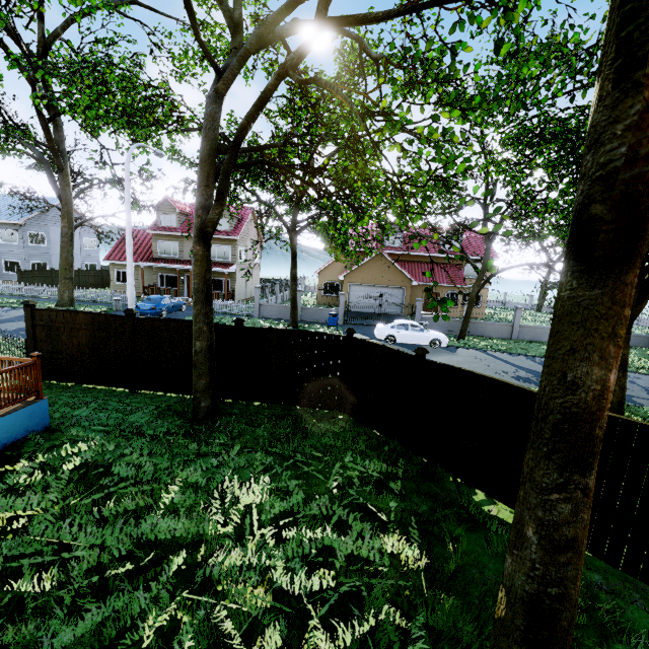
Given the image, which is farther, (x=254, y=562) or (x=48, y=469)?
(x=48, y=469)

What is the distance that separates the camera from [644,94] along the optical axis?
1.77 metres

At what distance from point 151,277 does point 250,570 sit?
107ft

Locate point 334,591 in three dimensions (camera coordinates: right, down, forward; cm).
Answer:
(13, 354, 430)

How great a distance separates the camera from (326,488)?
6246 millimetres

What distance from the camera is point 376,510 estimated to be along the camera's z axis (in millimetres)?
6090

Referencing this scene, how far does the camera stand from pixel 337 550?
481 cm

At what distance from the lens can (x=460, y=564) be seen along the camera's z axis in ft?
17.0

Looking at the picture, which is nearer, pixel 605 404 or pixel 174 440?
pixel 605 404

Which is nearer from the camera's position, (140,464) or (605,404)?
(605,404)

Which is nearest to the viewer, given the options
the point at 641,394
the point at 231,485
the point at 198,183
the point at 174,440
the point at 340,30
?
the point at 231,485

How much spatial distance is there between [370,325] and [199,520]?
21.2 meters

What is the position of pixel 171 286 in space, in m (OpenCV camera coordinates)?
(-14.51, -3.62, 30.86)

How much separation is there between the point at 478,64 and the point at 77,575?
9068 mm

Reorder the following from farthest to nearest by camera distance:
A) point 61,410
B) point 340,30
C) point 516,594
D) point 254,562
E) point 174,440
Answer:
point 340,30 → point 61,410 → point 174,440 → point 254,562 → point 516,594

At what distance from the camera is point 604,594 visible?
4.69m

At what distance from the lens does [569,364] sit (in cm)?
236

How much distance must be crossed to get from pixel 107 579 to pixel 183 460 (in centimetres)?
240

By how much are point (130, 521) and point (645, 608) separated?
755 cm

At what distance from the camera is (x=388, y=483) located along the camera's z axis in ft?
22.0

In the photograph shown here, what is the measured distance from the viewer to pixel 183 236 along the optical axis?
29.9 metres

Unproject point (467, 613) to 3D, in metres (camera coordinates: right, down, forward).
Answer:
(1.95, 3.92, 4.41)

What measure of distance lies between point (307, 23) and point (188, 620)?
43.8 ft
